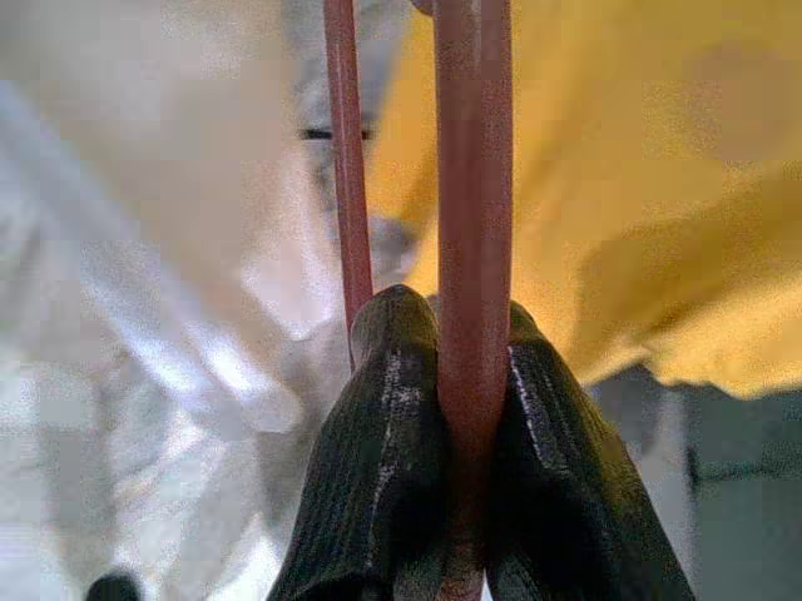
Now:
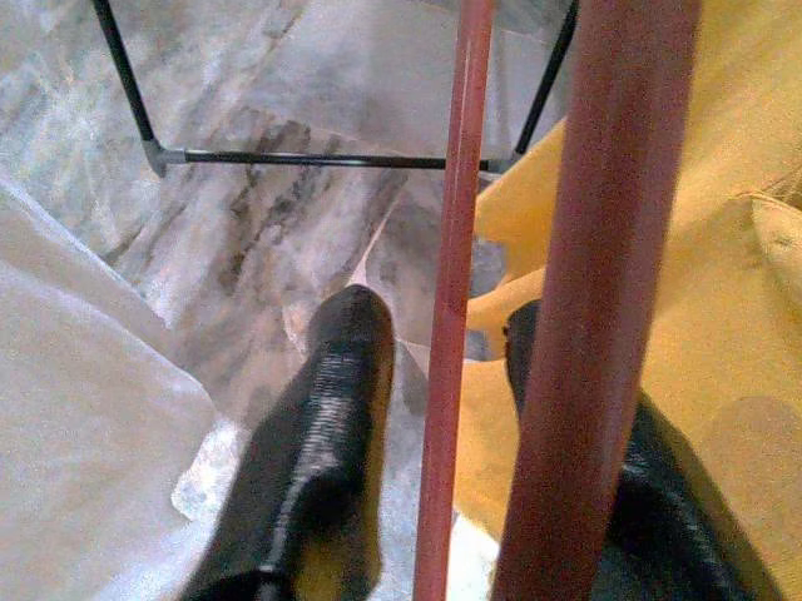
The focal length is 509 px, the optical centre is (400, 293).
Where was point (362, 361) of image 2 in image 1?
on the gripper
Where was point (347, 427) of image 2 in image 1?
on the gripper
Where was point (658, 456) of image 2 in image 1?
on the gripper
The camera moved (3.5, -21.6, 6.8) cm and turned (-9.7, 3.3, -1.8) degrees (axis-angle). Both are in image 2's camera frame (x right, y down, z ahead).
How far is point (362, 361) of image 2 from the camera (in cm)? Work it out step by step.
Same point in image 1: it moves with the camera, so can't triangulate
Depth by eye ≈ 7.1 cm
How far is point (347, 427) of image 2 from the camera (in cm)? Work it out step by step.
Same point in image 1: it moves with the camera, so can't triangulate
Depth by eye ≈ 6.1 cm
